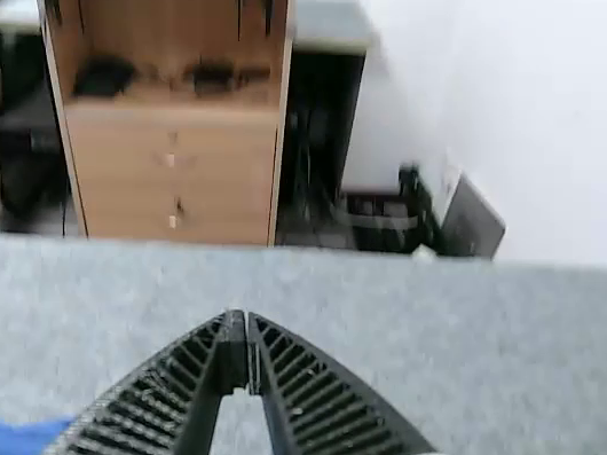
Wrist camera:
How far back from the lens is the wooden cabinet near [171, 135]?
Options: 185.9 cm | 112.2 cm | 308.0 cm
-> 112.2 cm
Tell me the distance from the camera to pixel [418, 24].
Options: 72.3 cm | 146.9 cm
-> 146.9 cm
How far back from the lens is pixel [113, 418]?
Options: 8.8 cm | 1.0 cm | 4.3 cm | 2.1 cm
-> 8.8 cm
Distance of pixel [237, 379] from the lens?
Options: 19.8 cm | 12.1 cm | 7.4 cm
-> 12.1 cm
How far from the camera would you say pixel [184, 146] is?
Options: 114.2 cm | 59.5 cm | 30.9 cm | 219.4 cm
-> 114.2 cm
